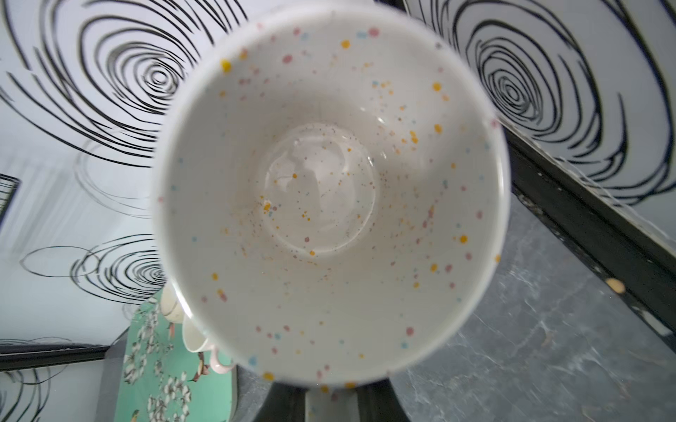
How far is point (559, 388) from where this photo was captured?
19.5cm

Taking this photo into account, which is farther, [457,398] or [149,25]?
[149,25]

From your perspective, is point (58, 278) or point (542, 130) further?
point (58, 278)

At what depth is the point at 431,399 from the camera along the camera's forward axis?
242 millimetres

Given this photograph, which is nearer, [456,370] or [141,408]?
[456,370]

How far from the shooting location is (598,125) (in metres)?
0.19

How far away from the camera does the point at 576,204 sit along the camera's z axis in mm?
253

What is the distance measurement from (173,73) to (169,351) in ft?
1.77

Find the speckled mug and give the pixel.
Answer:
(329,190)

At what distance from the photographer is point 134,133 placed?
0.38 m

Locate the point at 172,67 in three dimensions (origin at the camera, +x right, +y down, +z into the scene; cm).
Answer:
(-22.5, -18.9, 33.4)

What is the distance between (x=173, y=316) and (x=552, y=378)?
0.50 meters

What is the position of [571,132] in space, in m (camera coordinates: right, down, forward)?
(0.229, -0.069, 0.224)

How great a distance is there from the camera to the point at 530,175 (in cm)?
28.3

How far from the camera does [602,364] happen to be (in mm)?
186

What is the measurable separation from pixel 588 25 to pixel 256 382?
51.4cm

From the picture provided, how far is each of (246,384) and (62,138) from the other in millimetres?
452

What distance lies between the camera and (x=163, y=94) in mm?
355
